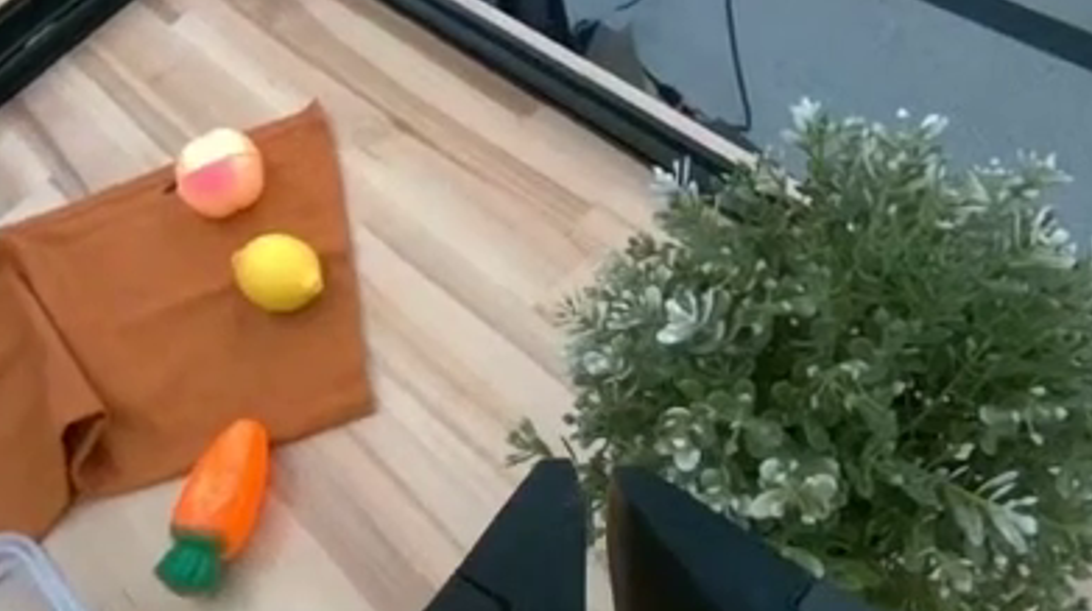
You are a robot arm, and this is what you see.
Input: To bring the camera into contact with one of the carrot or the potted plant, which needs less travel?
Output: the potted plant
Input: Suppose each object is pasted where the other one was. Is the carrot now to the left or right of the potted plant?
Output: right
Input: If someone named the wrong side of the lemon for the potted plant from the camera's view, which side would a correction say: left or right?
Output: right
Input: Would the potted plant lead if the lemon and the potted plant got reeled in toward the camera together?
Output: yes
